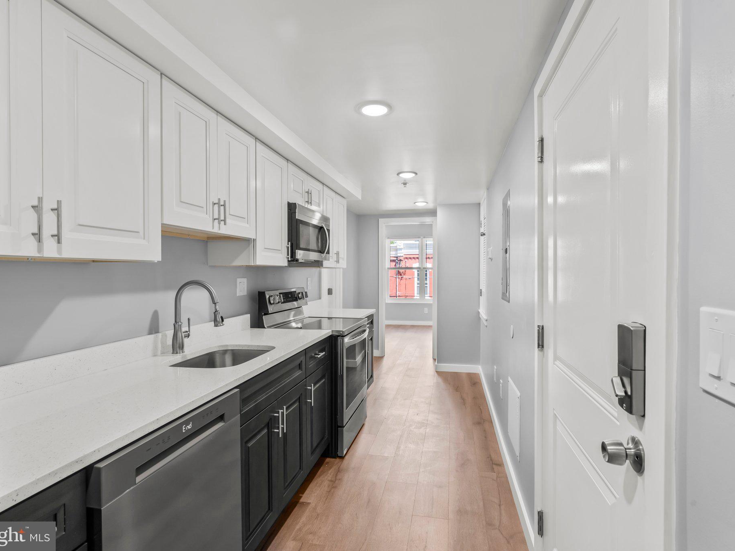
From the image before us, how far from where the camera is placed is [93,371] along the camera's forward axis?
5.30 ft

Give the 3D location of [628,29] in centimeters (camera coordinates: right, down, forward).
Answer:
(57, -54, 82)

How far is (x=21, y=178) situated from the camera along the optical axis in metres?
1.11

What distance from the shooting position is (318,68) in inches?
69.2

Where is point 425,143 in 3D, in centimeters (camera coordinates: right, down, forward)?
(42, -96, 275)

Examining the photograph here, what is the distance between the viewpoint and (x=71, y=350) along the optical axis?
155 cm

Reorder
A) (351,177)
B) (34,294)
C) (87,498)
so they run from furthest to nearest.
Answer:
(351,177) → (34,294) → (87,498)

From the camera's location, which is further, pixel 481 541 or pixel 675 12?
pixel 481 541

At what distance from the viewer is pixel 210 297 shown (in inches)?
95.4

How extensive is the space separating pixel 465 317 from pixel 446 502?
312 centimetres

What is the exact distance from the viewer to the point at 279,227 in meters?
2.75

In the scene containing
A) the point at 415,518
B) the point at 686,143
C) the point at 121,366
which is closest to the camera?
the point at 686,143

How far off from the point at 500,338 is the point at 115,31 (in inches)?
113

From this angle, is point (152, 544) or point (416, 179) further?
point (416, 179)

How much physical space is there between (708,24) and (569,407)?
1.09 metres

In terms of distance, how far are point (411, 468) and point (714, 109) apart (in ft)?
8.46

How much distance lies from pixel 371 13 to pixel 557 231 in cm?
105

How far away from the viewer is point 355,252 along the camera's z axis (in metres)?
6.01

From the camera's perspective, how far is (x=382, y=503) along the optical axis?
7.22ft

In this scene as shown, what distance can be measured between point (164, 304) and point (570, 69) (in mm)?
2099

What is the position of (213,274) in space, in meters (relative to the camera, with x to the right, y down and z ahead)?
(-0.99, -0.01, 2.50)

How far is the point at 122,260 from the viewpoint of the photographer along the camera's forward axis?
57.3 inches

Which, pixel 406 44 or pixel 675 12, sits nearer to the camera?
pixel 675 12
